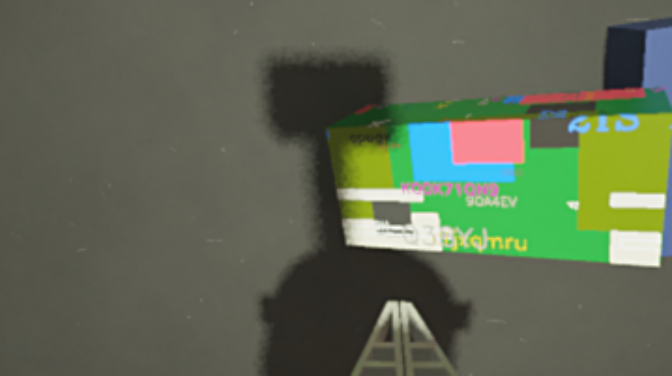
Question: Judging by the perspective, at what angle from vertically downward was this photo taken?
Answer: 21 degrees

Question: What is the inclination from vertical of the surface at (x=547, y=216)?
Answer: 70 degrees

